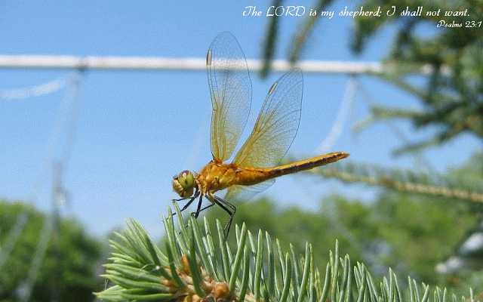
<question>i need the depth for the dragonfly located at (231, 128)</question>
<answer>Roughly 0.140 m</answer>
